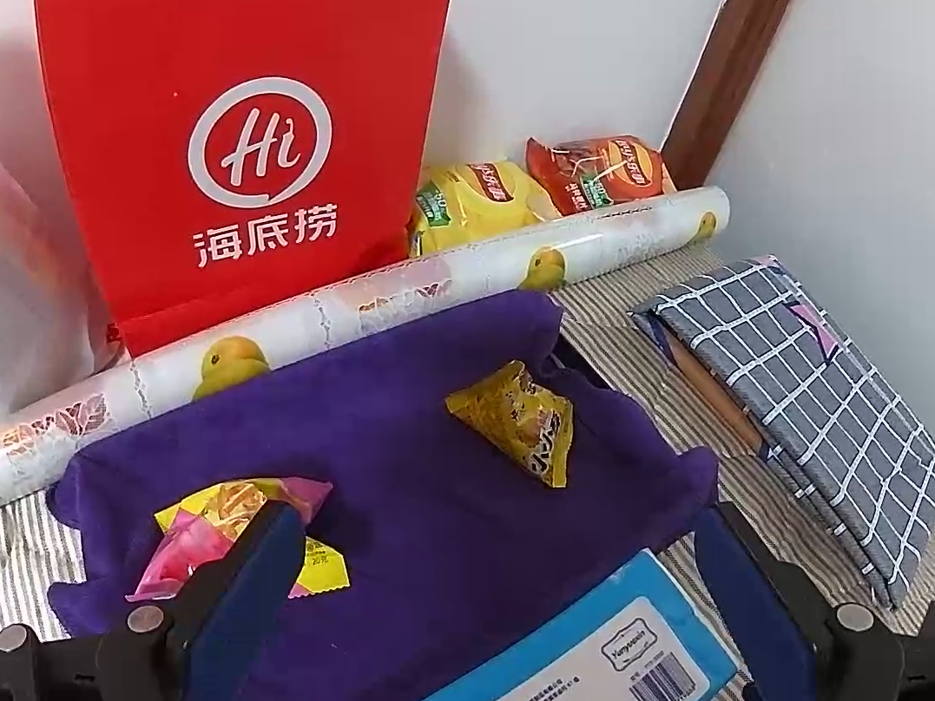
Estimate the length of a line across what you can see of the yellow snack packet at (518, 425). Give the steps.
Physical span ≈ 4.8 cm
Edges: (500, 450), (547, 389)
Span in the image = √((547 − 500)² + (450 − 389)²) = 77 px
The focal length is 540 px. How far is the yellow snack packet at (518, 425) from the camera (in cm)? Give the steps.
Distance = focal length × physical span / span in the image = 540 × 4.8 / 77 = 33.7 cm
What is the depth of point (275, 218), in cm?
30.1
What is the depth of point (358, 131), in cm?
28.8
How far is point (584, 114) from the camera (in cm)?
55.7
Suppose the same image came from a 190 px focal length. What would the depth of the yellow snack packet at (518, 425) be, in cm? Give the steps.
Distance = focal length × physical span / span in the image = 190 × 4.8 / 77 = 11.8 cm
